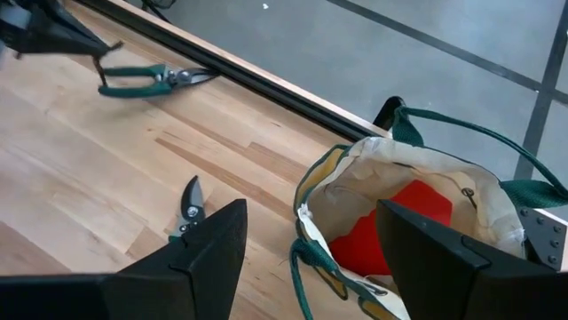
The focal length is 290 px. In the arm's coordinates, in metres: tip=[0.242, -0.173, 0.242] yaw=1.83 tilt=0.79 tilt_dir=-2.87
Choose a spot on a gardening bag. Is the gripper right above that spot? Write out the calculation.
Gardening bag: pixel (366, 170)
Spot straight below the gripper: (306, 247)
Offset right in the image ≈ 0.067 m
Offset up in the image ≈ 0.087 m
Image right, in the arm's axes = (cos(yaw), sin(yaw)) = (cos(1.83), sin(1.83)) = (-0.256, 0.967)
Image up, in the arm's axes = (-sin(yaw), cos(yaw)) = (-0.967, -0.256)
Move = offset right * image right + offset up * image up = 0.067 * (-0.256, 0.967) + 0.087 * (-0.967, -0.256) = (-0.101, 0.043) m
Target = tip + move = (0.242, -0.173) + (-0.101, 0.043) = (0.141, -0.130) m
Distance to move = sqrt((-0.101)^2 + 0.043^2) = 0.110 m
Lined up (within 0.02 m)? 0.110 >= 0.02, so no
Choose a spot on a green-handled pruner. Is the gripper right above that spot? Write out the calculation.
Green-handled pruner: pixel (170, 79)
Spot straight below the gripper: (306, 247)
Offset right in the image ≈ -0.191 m
Offset up in the image ≈ 0.256 m
Image right, in the arm's axes = (cos(yaw), sin(yaw)) = (cos(1.83), sin(1.83)) = (-0.256, 0.967)
Image up, in the arm's axes = (-sin(yaw), cos(yaw)) = (-0.967, -0.256)
Move = offset right * image right + offset up * image up = -0.191 * (-0.256, 0.967) + 0.256 * (-0.967, -0.256) = (-0.199, -0.250) m
Target = tip + move = (0.242, -0.173) + (-0.199, -0.250) = (0.043, -0.423) m
Distance to move = sqrt((-0.199)^2 + (-0.250)^2) = 0.320 m
Lined up (within 0.02 m)? 0.320 >= 0.02, so no
